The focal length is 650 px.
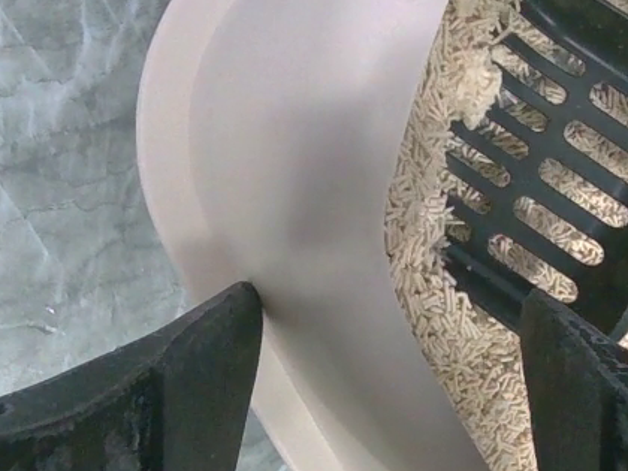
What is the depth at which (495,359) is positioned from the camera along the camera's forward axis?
0.750 feet

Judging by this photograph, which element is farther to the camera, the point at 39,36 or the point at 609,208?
the point at 609,208

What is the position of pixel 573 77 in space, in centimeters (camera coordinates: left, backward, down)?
(-8.6, -20.4, -5.3)

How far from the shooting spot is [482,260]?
0.706ft

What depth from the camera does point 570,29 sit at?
0.660 feet

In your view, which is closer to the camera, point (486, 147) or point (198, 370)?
point (198, 370)

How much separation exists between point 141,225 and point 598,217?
14.6 centimetres

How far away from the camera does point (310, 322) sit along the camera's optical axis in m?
0.151

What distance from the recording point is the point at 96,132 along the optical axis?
0.630 ft

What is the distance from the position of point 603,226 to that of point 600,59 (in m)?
0.056

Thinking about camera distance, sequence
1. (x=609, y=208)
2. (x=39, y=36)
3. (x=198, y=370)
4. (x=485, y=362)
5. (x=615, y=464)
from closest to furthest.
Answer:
(x=615, y=464)
(x=198, y=370)
(x=39, y=36)
(x=609, y=208)
(x=485, y=362)

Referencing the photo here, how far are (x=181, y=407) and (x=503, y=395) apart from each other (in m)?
0.161

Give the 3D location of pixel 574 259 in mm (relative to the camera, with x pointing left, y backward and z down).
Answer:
(-88, -208, 8)

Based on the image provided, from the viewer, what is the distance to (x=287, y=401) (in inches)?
6.29

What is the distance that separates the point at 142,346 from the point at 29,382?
0.365 feet

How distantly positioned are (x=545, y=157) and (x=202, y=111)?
0.119 meters

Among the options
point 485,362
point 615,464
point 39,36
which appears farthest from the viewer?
point 485,362

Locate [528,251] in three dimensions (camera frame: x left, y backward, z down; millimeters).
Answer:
(-74, -213, 6)

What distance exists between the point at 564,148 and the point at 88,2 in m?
0.150

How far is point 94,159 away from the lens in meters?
0.194

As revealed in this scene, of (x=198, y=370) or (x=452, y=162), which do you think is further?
(x=452, y=162)

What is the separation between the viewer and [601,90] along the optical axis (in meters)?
0.202

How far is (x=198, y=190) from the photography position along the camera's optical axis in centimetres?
15.2
